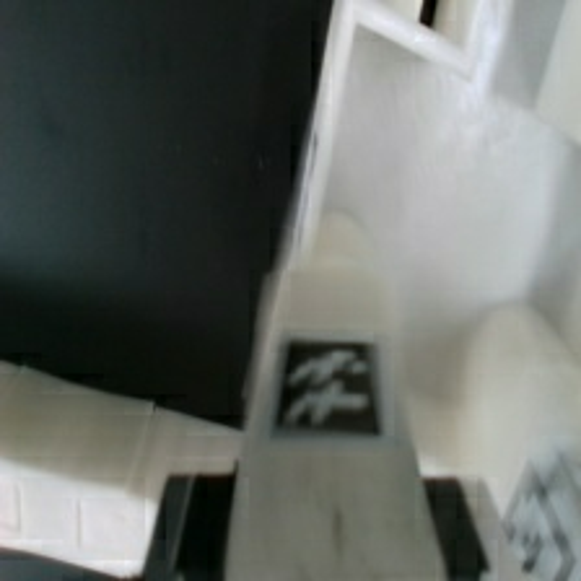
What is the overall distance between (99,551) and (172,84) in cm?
8.5

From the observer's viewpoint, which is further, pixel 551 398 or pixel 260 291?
pixel 260 291

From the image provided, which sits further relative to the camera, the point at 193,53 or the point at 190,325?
the point at 190,325

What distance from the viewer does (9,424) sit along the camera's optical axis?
0.458 ft

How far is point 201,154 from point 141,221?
0.026m

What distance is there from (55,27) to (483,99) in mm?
136

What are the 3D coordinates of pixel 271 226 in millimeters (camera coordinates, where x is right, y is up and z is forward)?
(-8, 12, 143)

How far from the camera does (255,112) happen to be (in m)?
0.134

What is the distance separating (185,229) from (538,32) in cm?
11.9

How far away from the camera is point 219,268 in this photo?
0.147m

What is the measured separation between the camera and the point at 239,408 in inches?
6.29

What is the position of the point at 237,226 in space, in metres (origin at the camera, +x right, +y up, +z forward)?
(-0.020, 0.012, 0.143)

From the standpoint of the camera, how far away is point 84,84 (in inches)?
5.24

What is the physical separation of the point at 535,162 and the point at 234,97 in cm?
10.0

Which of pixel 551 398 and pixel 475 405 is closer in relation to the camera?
pixel 551 398

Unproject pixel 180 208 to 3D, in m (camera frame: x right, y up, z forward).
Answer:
(-0.040, 0.015, 0.142)

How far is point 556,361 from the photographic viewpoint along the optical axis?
132 mm

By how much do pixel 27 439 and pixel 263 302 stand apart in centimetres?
8.3

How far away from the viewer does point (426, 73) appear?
0.427 feet

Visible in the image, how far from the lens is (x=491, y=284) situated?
0.146 meters

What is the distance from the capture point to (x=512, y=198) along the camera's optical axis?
139 millimetres
